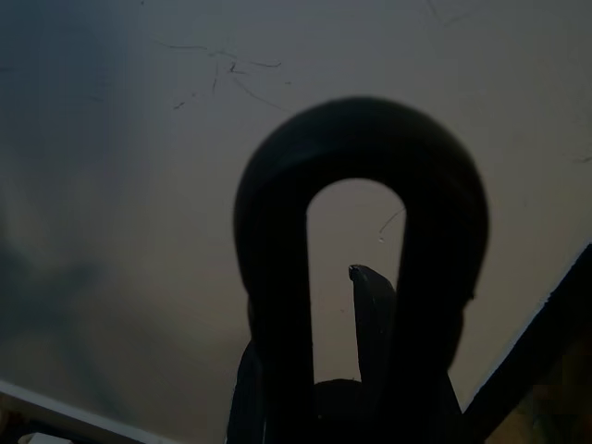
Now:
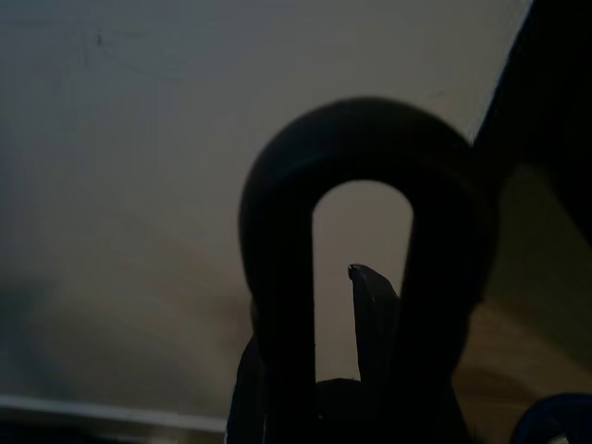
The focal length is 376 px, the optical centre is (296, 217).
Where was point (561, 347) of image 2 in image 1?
out of view
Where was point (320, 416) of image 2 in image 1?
on the gripper
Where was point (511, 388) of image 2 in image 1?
out of view
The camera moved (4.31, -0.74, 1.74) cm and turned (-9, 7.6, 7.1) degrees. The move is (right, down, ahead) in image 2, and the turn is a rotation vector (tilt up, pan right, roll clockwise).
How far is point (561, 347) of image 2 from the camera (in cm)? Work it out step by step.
Same point in image 1: out of view, so can't triangulate
Depth ≈ 87.9 cm
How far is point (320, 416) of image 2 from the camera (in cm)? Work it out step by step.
Same point in image 1: it moves with the camera, so can't triangulate
Depth ≈ 7.1 cm
